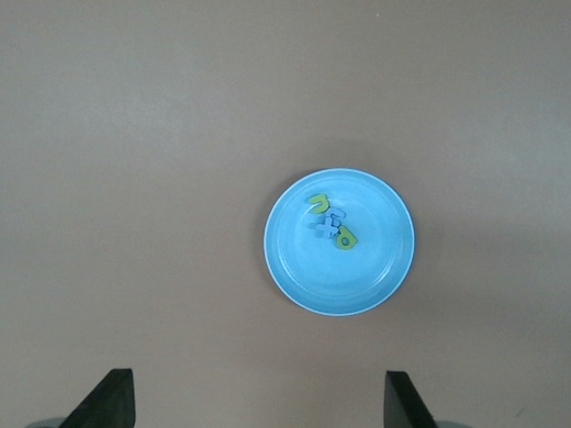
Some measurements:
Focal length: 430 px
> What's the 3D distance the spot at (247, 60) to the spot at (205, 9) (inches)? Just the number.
3.3
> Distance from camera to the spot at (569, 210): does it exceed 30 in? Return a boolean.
false
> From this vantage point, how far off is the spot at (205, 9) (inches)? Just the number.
22.0
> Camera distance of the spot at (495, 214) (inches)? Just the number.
23.0
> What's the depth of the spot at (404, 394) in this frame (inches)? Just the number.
5.1
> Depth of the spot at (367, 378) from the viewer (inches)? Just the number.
24.1
